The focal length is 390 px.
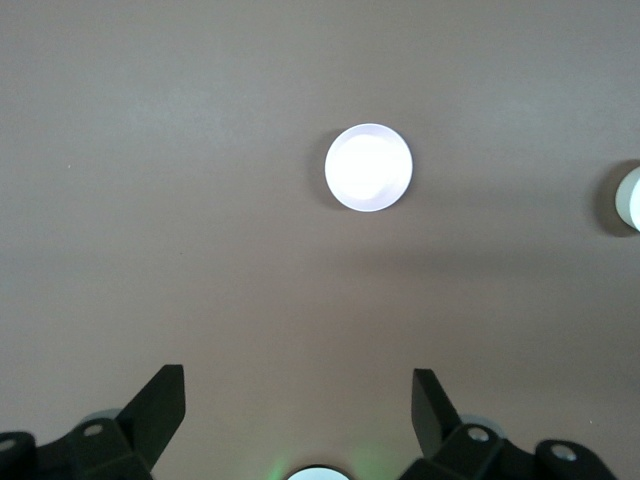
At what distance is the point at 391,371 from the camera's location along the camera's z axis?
64.4 cm

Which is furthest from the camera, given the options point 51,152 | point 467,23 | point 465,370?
point 465,370

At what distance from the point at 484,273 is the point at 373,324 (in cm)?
19.3

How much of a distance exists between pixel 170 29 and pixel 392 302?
1.686ft

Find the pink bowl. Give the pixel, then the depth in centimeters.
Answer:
(368, 168), 57.5 centimeters

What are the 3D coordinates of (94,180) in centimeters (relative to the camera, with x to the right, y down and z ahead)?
(-34.4, -9.6, 57.9)

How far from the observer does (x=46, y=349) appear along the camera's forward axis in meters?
0.641

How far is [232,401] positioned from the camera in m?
0.660

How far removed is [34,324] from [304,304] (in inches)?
17.54

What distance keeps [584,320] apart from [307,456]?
20.51 inches

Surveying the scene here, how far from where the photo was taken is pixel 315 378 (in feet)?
2.130

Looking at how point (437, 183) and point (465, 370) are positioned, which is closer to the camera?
point (437, 183)

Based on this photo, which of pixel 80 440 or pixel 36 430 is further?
pixel 36 430

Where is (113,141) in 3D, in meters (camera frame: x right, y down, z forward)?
(-0.308, -0.151, 0.566)

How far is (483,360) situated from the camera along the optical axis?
2.094 feet

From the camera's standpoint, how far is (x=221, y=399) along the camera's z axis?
25.99 inches

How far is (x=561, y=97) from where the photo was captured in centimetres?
55.1

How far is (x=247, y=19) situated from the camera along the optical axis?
52.9cm

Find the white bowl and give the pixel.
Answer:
[630,197]
